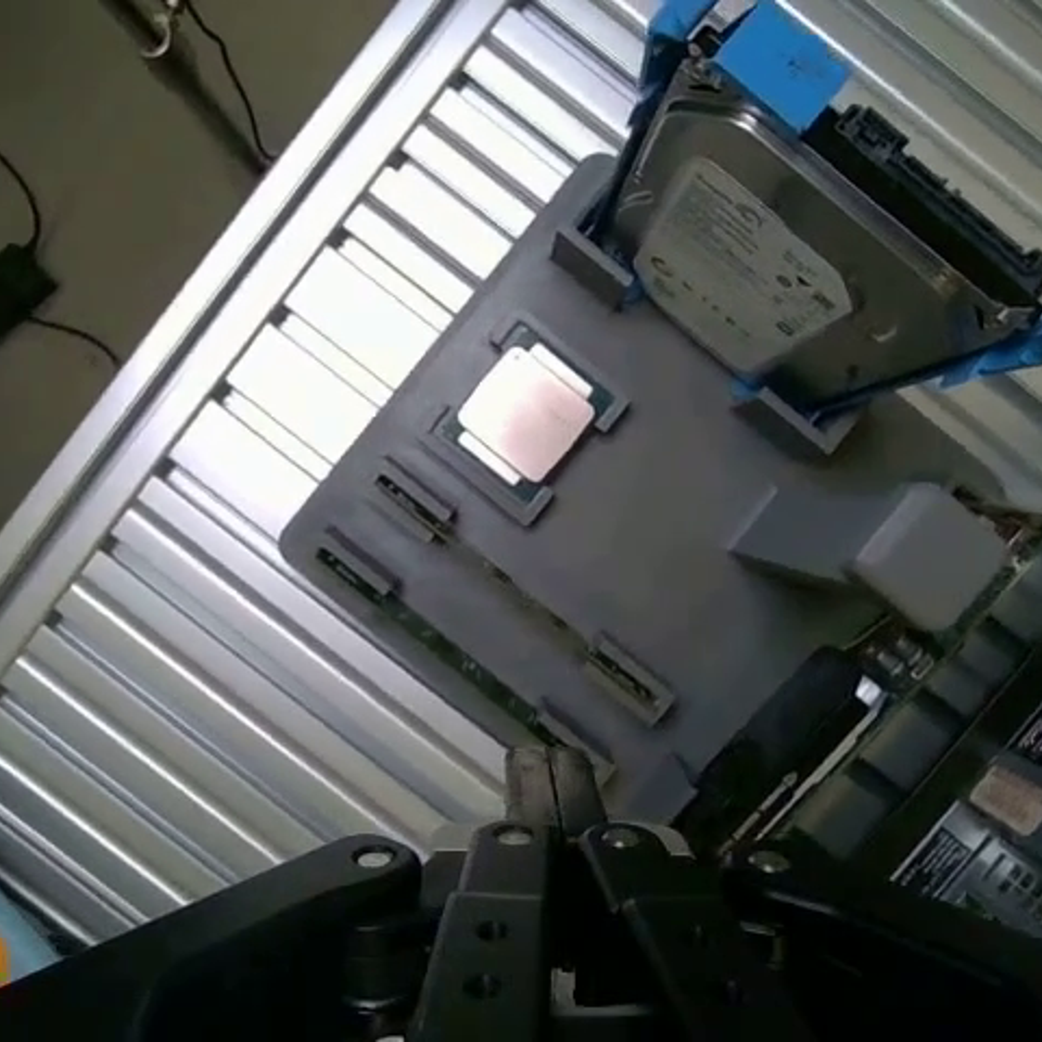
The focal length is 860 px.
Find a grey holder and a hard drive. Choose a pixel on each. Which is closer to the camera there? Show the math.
Grey holder: at (697, 632), depth ≈ 34.1 cm
Hard drive: at (743, 237), depth ≈ 23.5 cm
Comparison: 23.5 < 34.1
Closer to the camera: hard drive
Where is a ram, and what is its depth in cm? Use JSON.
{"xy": [454, 656], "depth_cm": 34.1}
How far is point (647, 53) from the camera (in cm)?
19.5
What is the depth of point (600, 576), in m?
0.341
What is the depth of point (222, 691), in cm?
35.9
